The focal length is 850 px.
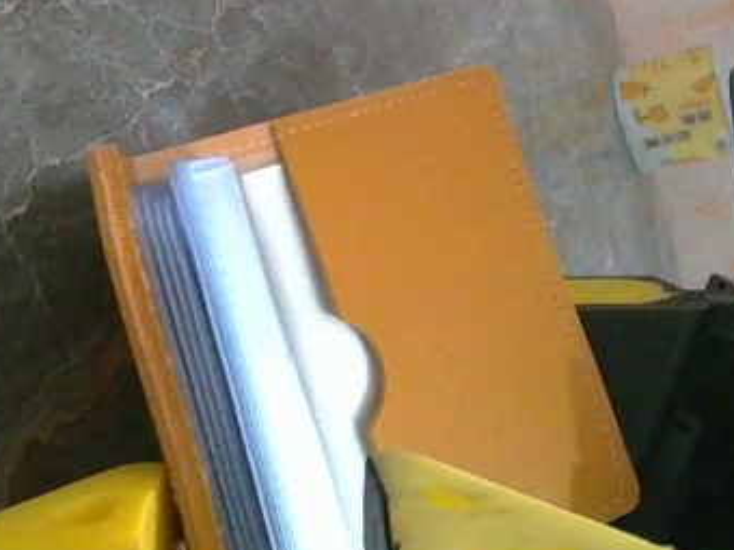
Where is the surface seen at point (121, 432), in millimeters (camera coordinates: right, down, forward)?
(-40, 25, 136)

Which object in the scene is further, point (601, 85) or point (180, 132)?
point (601, 85)

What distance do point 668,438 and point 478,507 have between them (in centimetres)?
12.8

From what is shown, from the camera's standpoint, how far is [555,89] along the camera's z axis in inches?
17.08

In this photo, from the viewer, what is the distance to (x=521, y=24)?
40.0cm

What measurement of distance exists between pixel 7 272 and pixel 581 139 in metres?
0.385

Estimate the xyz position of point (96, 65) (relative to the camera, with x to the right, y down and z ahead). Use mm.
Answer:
(-48, -37, 144)

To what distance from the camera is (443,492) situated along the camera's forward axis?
0.085 m

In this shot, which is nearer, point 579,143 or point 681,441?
point 681,441

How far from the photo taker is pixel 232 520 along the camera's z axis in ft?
0.326

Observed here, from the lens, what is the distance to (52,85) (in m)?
0.133

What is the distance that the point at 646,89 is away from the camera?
1.840 ft

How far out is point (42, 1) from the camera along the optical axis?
134 millimetres

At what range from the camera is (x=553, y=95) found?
16.82 inches

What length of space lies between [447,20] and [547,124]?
4.30 inches

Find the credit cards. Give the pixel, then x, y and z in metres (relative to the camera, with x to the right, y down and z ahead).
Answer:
[260, 466], at (-0.013, 0.022, 0.101)

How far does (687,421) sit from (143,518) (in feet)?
0.492

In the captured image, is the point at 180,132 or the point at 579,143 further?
the point at 579,143
